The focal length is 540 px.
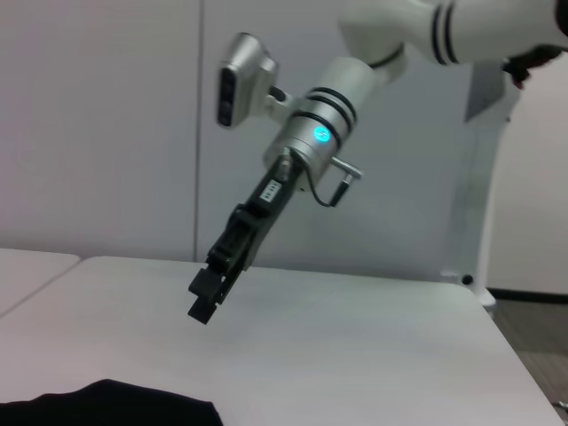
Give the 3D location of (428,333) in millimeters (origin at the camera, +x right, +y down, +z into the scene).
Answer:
(174, 137, 633)

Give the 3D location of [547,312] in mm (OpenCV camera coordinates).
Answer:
(1275, 461, 2592)

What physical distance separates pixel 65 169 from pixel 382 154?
47.8 centimetres

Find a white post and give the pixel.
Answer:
(487, 240)

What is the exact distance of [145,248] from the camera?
2.792ft

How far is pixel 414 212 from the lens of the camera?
2.656 feet

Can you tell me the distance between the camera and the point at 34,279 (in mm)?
728

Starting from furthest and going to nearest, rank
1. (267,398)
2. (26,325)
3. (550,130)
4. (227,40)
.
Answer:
(550,130), (227,40), (26,325), (267,398)

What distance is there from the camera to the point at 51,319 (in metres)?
0.616

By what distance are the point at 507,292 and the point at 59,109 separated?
2.406 metres

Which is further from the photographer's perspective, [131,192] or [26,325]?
[131,192]

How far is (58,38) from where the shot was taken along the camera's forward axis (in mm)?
785

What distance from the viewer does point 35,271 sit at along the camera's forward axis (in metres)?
0.757

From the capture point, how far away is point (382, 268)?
831 millimetres

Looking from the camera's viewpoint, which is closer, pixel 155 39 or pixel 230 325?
pixel 230 325

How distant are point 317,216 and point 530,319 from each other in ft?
6.772

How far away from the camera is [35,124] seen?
816 millimetres

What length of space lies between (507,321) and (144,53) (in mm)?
2198
